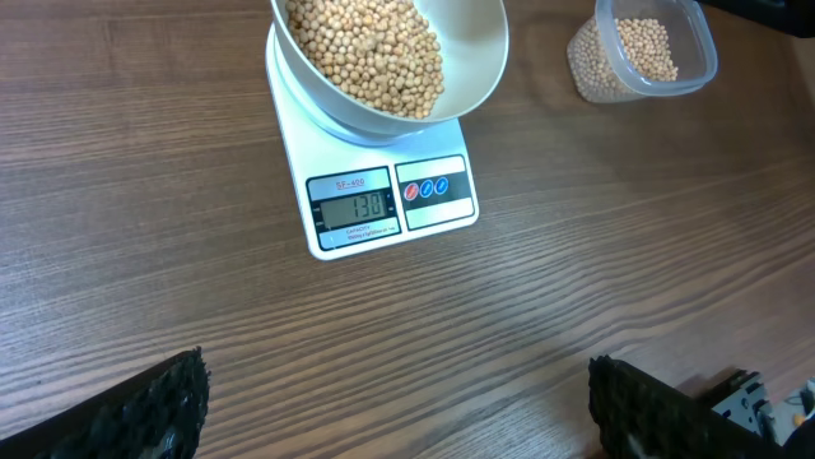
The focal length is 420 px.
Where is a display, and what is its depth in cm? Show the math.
Position in the image: (354, 209)
Opposite edges: (322, 216), (383, 203)
Size in the image = √((383 - 322)² + (216 - 203)²) = 62 px
Real size ≈ 4.9 cm
Distance = focal length · real size / size in the image = 420 · 4.9 / 62 = 33.2 cm
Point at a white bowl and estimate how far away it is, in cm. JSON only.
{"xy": [467, 21], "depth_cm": 32.1}
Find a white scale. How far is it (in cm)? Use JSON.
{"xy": [386, 190], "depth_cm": 32.8}
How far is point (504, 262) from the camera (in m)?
0.384
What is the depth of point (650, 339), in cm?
44.1
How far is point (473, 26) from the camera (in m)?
0.319
